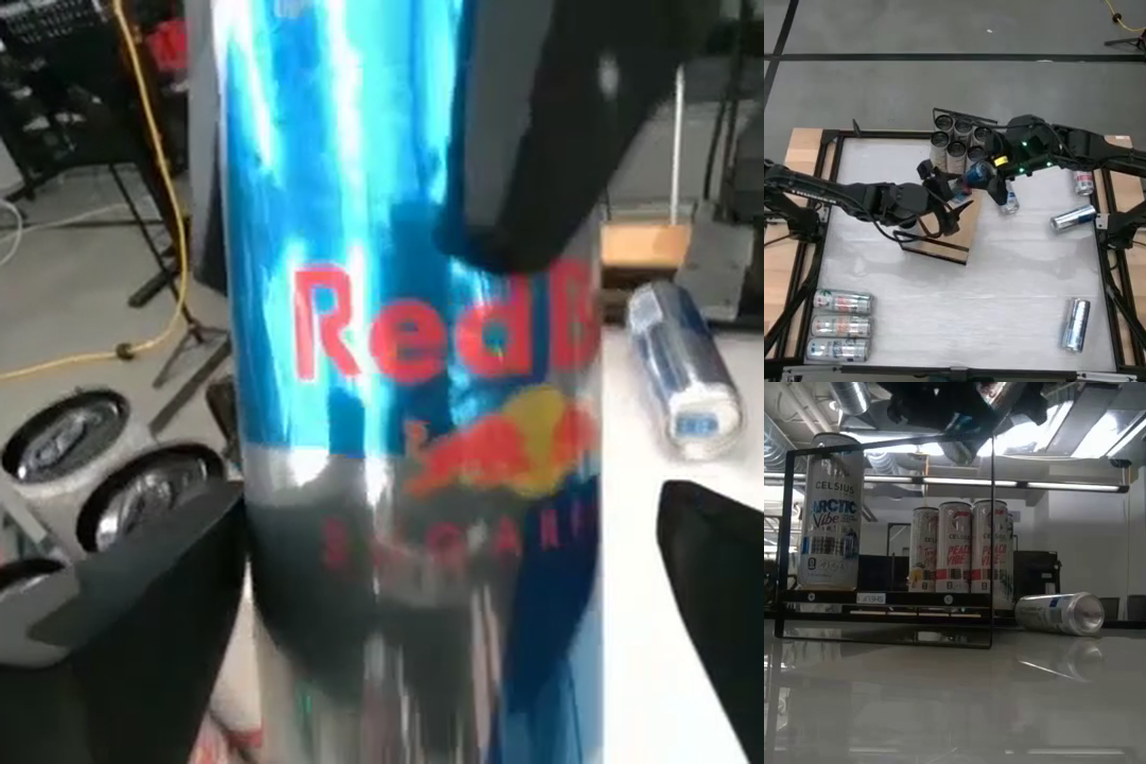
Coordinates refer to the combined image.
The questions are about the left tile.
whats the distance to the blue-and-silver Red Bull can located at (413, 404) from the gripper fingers 4 cm.
